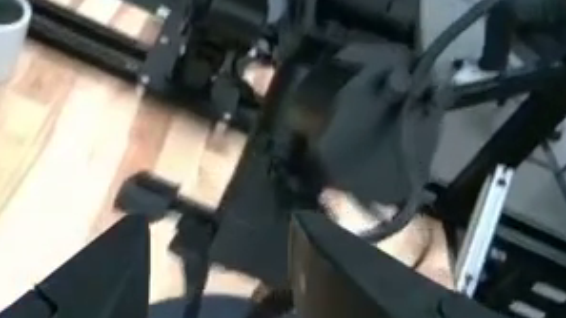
(1) I'd like the distance from the camera to the spot at pixel (485,84). [centimeters]
Solution: 73.0 cm.
(2) How far back from the lens is the spot at pixel (488,103) (centimeters)?
Solution: 83.6 cm.
(3) Please tell me whether the spot at pixel (132,120) or the spot at pixel (138,258) is farther from the camera.
Solution: The spot at pixel (132,120).
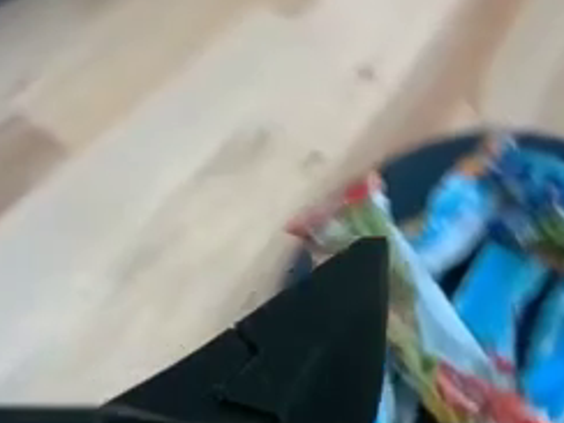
(4) I'd like the distance from the camera to the spot at pixel (502,58). [centimeters]
Solution: 47.7 cm.
(5) How far back from the lens is the spot at pixel (368,287) (centimeters)?
Solution: 8.9 cm.
(6) Please tell me whether the spot at pixel (327,112) or the spot at pixel (426,10) is farther from the camera.
Solution: The spot at pixel (426,10).
